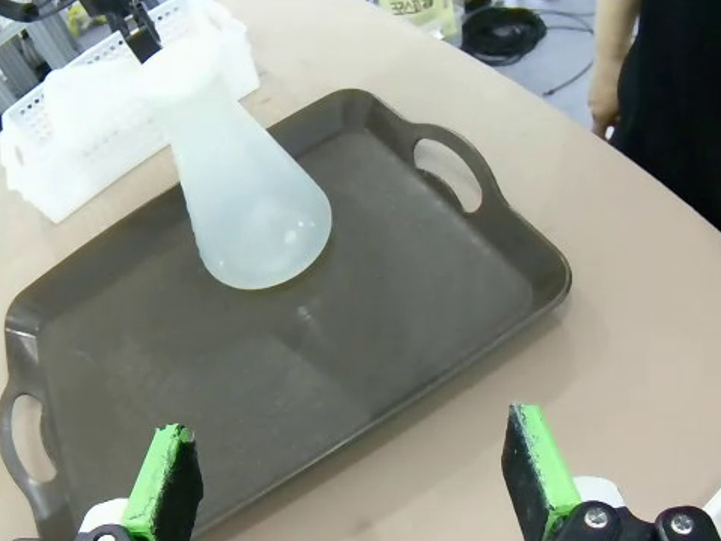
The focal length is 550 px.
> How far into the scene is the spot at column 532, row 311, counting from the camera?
33.7 centimetres.
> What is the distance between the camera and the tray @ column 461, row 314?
34.8 centimetres.
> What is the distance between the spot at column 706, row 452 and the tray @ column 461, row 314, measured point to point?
17.8 centimetres.
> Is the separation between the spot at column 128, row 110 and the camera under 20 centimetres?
No.
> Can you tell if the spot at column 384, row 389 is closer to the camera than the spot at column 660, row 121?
Yes.
